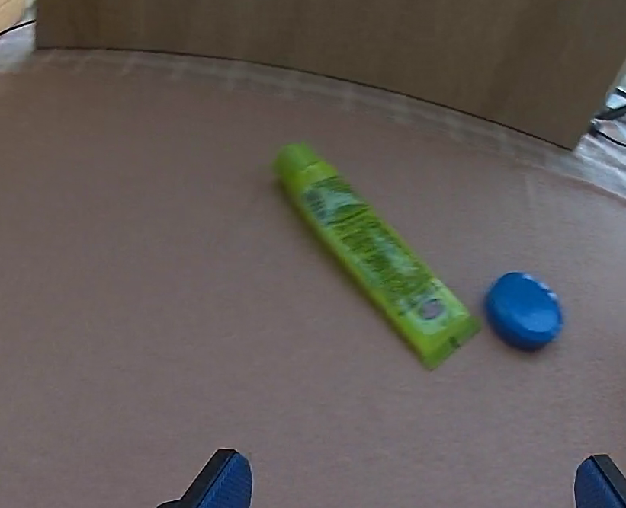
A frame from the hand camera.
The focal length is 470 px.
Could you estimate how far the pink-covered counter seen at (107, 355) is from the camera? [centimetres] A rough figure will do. 21 centimetres
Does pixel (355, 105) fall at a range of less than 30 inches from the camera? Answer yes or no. Yes
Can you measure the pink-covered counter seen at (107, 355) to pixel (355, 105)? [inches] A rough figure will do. 10 inches
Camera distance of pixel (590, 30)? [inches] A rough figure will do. 13 inches
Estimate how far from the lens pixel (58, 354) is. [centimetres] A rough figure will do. 21 centimetres
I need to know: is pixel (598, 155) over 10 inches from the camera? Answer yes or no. Yes
